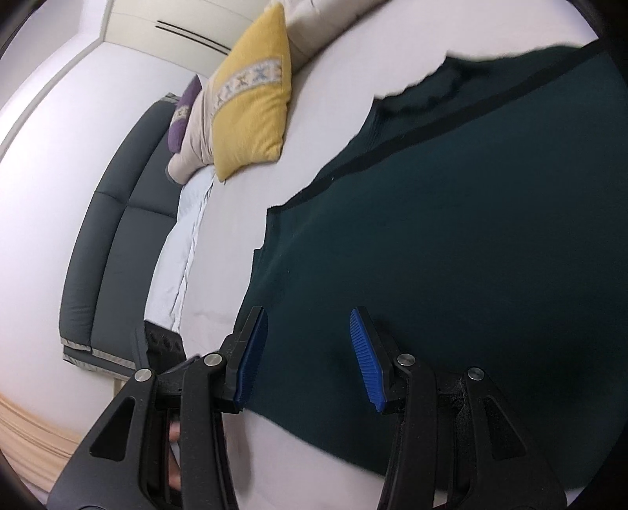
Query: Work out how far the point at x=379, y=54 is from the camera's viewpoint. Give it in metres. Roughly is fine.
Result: 0.25 m
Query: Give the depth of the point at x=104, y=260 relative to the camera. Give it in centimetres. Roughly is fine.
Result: 114 cm
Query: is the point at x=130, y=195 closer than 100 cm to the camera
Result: no
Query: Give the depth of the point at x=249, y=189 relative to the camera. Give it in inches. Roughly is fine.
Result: 19 in
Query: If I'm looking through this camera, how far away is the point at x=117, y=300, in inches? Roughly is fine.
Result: 45 in
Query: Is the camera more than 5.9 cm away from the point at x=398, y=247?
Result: yes
